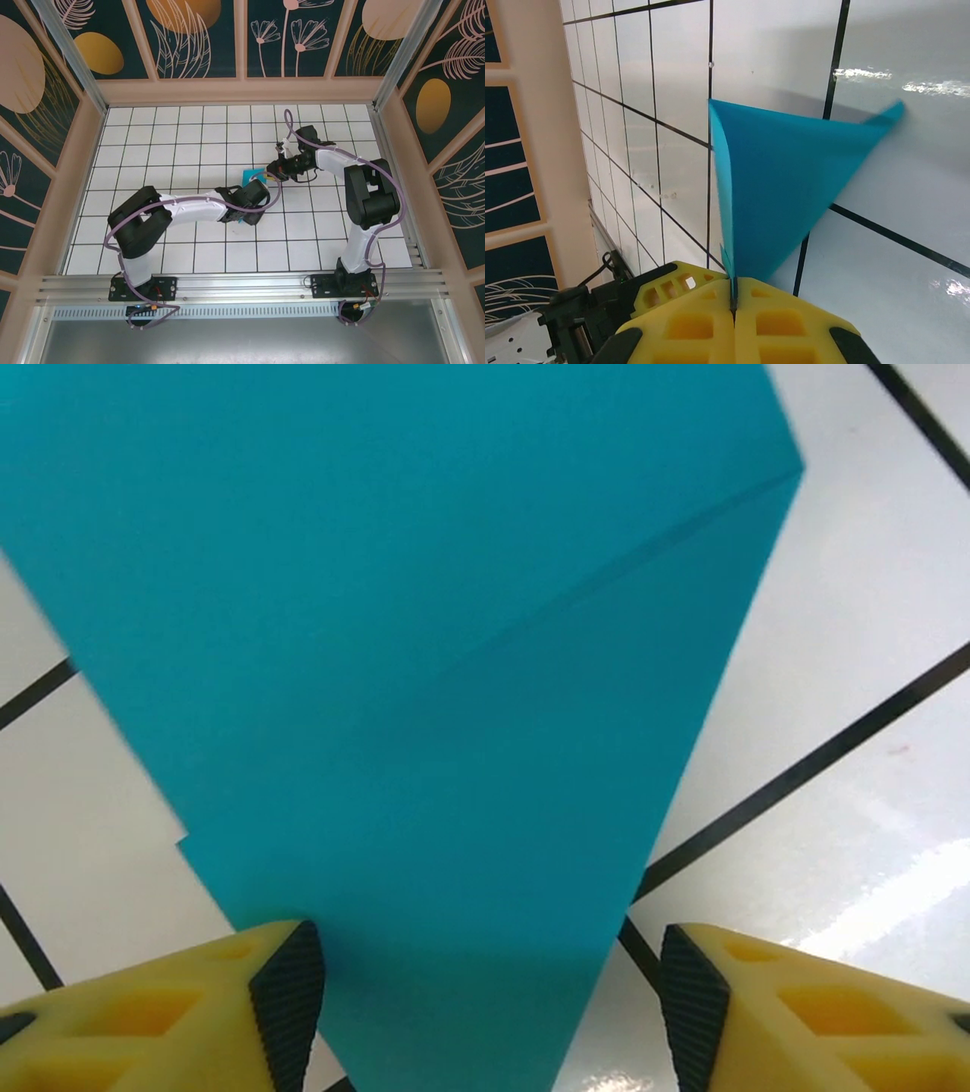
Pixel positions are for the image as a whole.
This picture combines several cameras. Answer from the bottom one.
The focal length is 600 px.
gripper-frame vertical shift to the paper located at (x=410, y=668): up: 3.2 cm
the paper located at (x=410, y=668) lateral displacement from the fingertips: left: 1.5 cm
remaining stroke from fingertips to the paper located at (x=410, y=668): 3.9 cm
